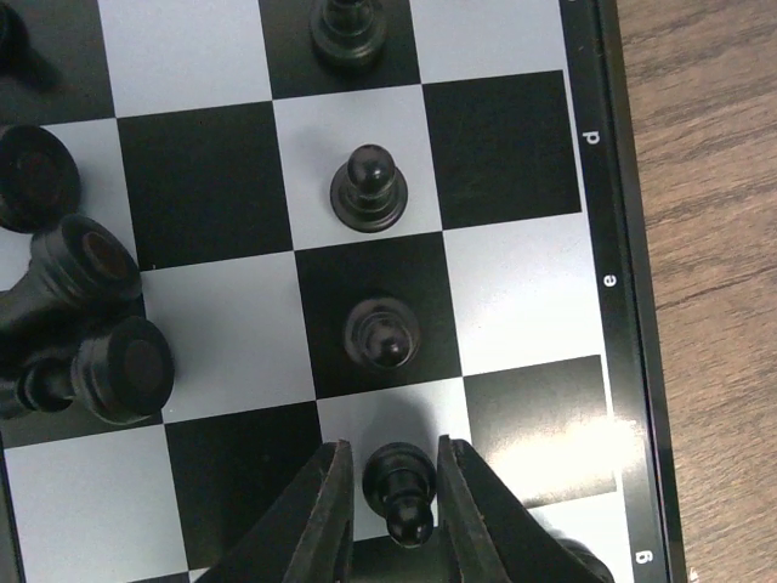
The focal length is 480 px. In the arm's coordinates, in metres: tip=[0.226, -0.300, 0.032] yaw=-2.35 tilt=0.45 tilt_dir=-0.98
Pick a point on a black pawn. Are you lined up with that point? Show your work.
Black pawn: pixel (401, 474)
Spot straight below the gripper: (396, 469)
Gap right in the image ≈ 0.001 m
Gap up in the image ≈ -0.001 m
Image right, in the arm's axes = (cos(yaw), sin(yaw)) = (cos(-2.35), sin(-2.35)) = (-0.703, -0.711)
Image up, in the arm's axes = (-sin(yaw), cos(yaw)) = (0.711, -0.703)
Move = gap right · image right + gap up · image up = 0.001 · (-0.703, -0.711) + (-0.001) · (0.711, -0.703) = (-0.001, 0.000) m
Target = tip + move = (0.226, -0.300) + (-0.001, 0.000) = (0.225, -0.300) m
Length of the move = √((-0.001)² + 0.000²) = 0.001 m
Lined up (within 0.02 m)? 0.001 < 0.02, so yes
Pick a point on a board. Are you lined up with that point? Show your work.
Board: pixel (200, 118)
Spot straight below the gripper: (396, 469)
Gap right in the image ≈ -0.040 m
Gap up in the image ≈ 0.072 m
Image right, in the arm's axes = (cos(yaw), sin(yaw)) = (cos(-2.35), sin(-2.35)) = (-0.703, -0.711)
Image up, in the arm's axes = (-sin(yaw), cos(yaw)) = (0.711, -0.703)
Move = gap right · image right + gap up · image up = -0.040 · (-0.703, -0.711) + 0.072 · (0.711, -0.703) = (0.079, -0.022) m
Target = tip + move = (0.226, -0.300) + (0.079, -0.022) = (0.305, -0.322) m
Length of the move = √(0.079² + (-0.022)²) = 0.082 m
Lined up (within 0.02 m)? 0.082 ≥ 0.02, so no
